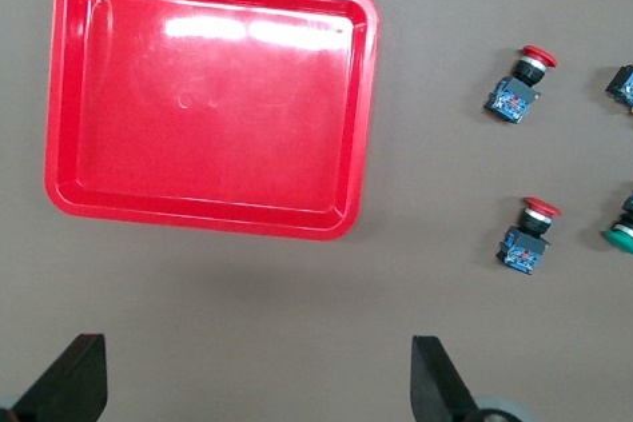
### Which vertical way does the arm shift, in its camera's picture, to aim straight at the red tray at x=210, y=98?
up

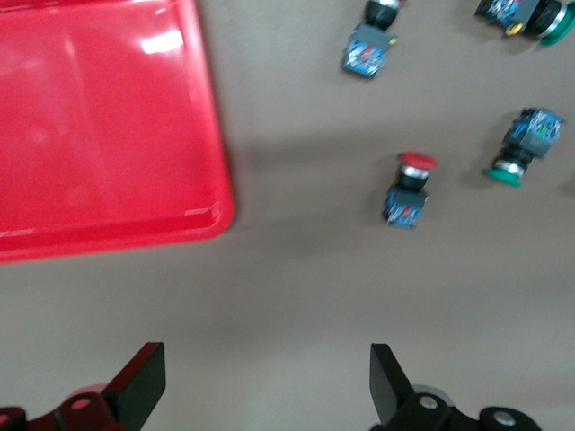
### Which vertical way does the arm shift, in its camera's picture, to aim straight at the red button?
up

